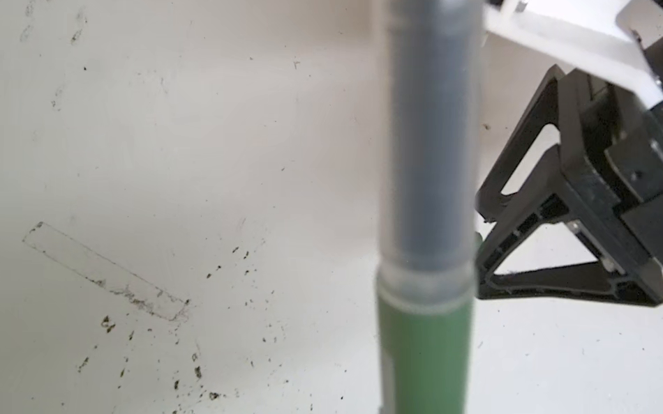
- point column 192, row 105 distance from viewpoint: 305 mm.
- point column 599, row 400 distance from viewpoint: 271 mm.
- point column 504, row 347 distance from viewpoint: 276 mm.
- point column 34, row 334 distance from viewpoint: 260 mm.
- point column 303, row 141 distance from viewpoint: 305 mm.
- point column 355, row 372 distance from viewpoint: 265 mm.
